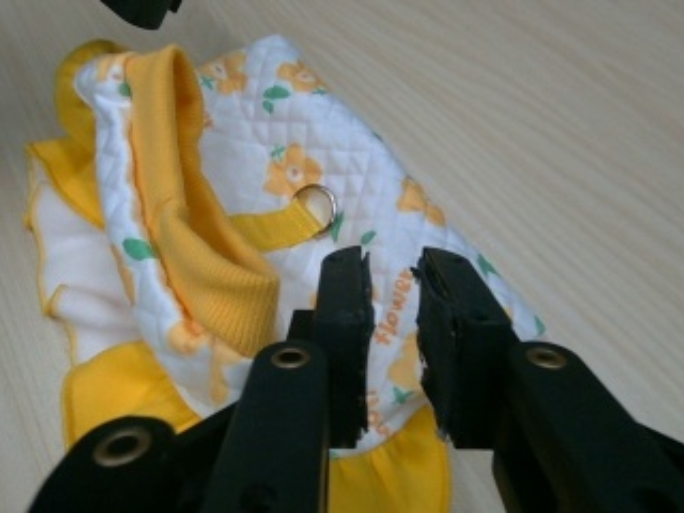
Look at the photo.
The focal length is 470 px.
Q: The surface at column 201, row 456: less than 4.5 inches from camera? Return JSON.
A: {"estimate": true}
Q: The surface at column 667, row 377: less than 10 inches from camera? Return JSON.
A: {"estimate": true}
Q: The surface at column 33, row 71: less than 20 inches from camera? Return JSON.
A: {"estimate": true}
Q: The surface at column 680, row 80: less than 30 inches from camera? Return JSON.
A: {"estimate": true}
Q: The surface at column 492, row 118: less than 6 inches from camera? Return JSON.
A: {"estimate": false}
